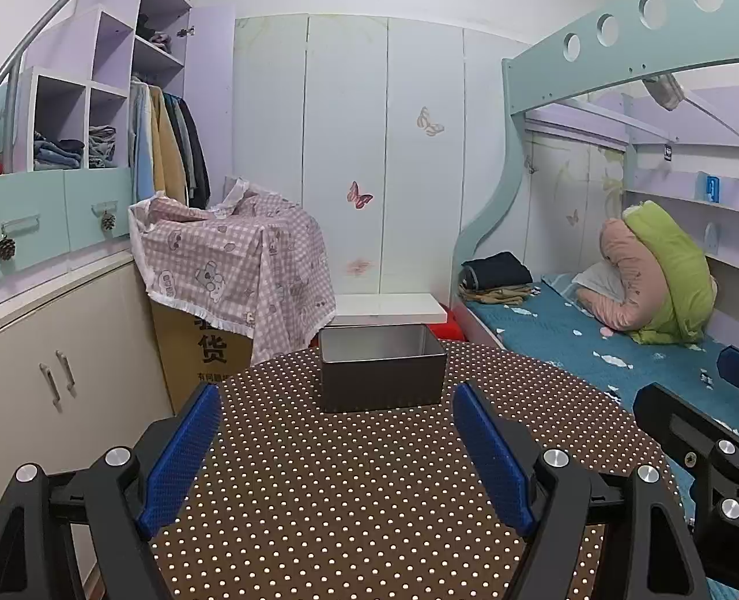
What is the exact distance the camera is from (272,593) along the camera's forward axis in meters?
0.178

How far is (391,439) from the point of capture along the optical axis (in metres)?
0.358

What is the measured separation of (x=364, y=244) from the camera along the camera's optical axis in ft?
5.893

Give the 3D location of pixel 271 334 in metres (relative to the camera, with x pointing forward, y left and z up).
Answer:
(0.991, 0.278, -0.101)

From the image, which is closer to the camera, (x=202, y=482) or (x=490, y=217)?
(x=202, y=482)

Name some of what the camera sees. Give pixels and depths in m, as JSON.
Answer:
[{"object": "round dotted counter", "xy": [367, 510], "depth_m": 0.265}, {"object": "dark open-topped box", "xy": [383, 376], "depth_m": 0.394}]

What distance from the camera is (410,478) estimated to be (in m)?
0.303

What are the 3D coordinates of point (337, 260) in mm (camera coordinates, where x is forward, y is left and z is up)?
(1809, 162, 201)

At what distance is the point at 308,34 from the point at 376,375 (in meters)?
1.769

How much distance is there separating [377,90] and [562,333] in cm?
140.0

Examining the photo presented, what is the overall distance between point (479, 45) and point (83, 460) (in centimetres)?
237.6

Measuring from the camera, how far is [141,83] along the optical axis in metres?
0.953

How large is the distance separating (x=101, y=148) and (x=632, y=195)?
8.841 feet

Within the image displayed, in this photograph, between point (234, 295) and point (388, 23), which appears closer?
point (234, 295)

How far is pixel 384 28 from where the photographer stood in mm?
1428

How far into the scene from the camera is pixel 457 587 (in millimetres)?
188

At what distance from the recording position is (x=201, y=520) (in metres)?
0.232

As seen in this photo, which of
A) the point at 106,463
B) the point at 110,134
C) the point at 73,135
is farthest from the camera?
the point at 110,134
